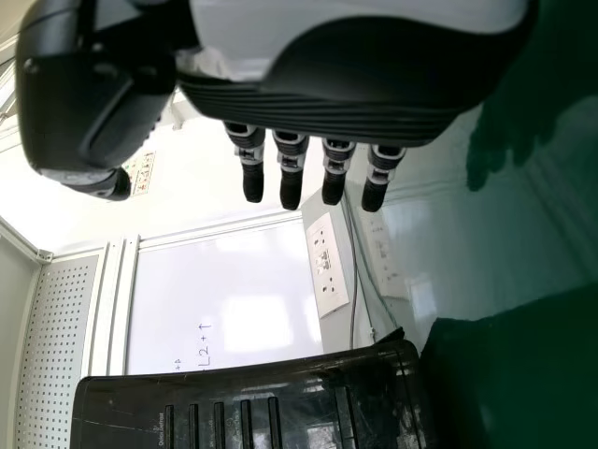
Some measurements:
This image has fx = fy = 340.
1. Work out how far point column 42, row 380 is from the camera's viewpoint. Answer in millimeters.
750 millimeters or so.
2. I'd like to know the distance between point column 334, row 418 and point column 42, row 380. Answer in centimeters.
Roughly 109.3 centimeters.
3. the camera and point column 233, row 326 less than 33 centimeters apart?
nope
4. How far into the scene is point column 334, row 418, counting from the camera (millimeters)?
Its depth is about 189 millimeters.
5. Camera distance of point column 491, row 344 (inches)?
5.0 inches.
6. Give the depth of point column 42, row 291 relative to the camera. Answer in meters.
It's 0.964 meters away.
